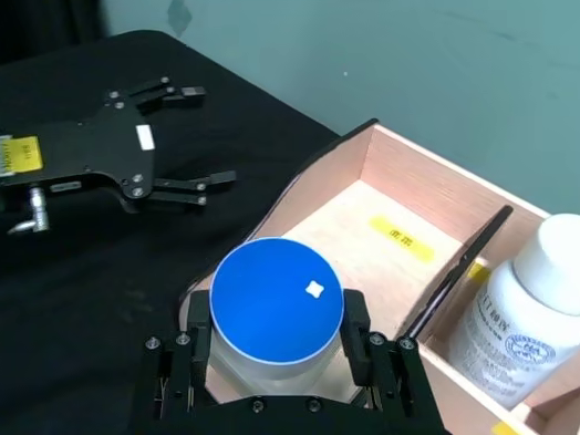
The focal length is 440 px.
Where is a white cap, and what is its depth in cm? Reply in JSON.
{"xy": [562, 266], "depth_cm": 16.8}
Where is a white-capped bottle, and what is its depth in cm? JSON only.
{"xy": [536, 312], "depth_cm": 18.0}
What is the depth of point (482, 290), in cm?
20.9
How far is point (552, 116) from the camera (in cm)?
37.0
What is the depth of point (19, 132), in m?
0.278
